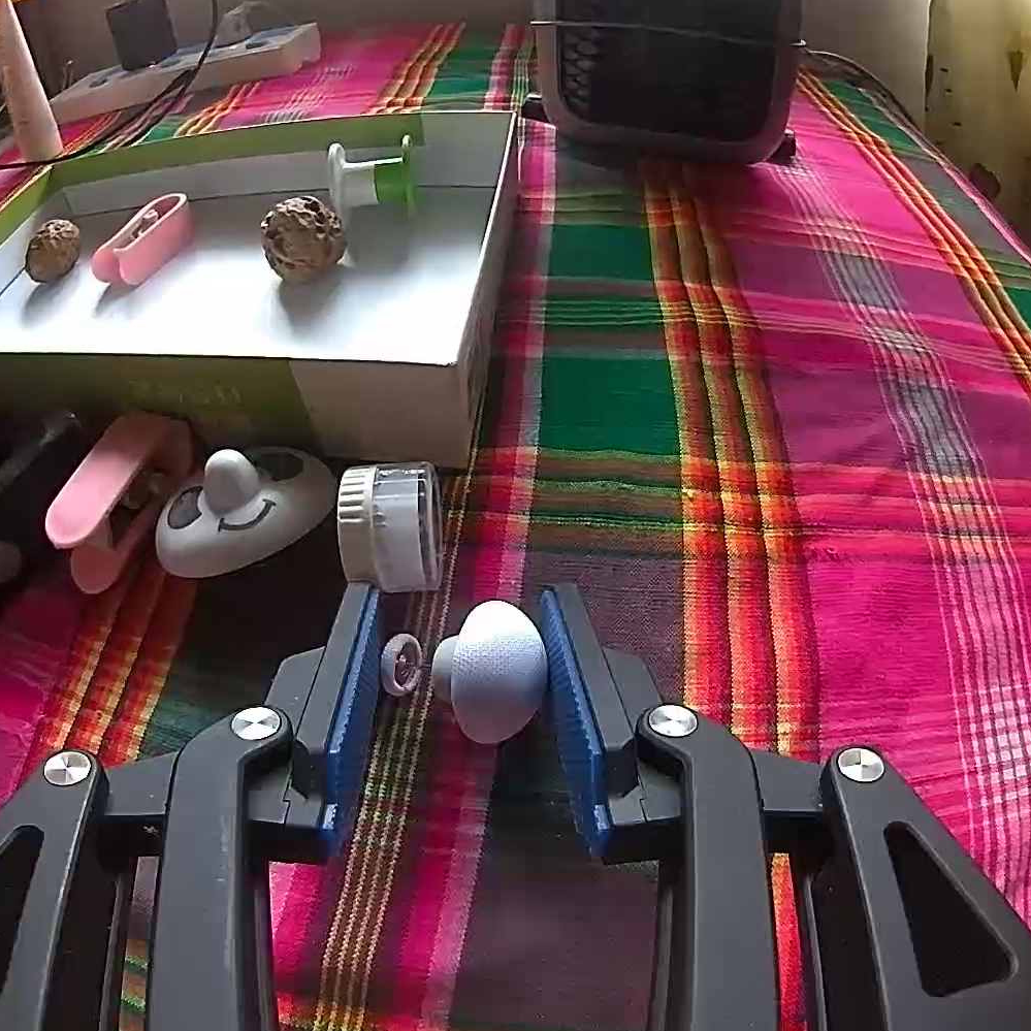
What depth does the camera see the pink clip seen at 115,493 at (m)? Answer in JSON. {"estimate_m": 0.133}
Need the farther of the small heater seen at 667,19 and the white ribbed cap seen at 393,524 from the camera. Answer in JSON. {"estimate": "small heater"}
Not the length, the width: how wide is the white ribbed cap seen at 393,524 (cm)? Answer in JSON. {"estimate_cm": 2.1}
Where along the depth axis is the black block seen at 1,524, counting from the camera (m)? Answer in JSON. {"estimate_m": 0.133}
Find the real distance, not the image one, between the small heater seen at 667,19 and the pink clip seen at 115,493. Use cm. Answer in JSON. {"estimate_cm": 25.8}
